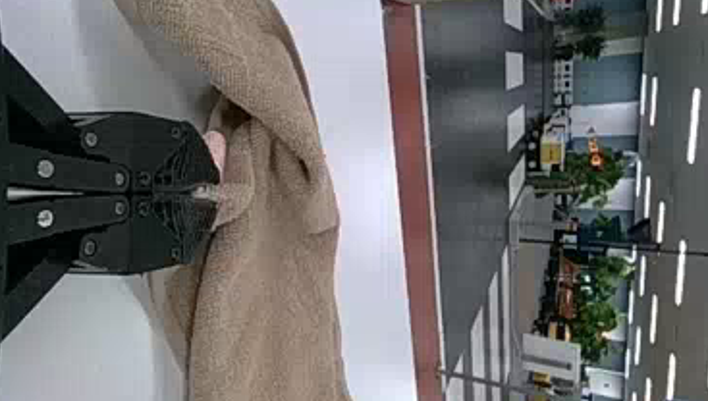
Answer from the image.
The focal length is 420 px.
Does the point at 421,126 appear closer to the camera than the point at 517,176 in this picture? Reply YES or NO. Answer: YES.
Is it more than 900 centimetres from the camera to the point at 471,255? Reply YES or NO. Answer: NO.
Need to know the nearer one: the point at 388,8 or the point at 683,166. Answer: The point at 388,8.
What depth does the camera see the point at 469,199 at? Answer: 432 centimetres.
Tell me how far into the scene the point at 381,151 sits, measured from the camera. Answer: 49 centimetres.
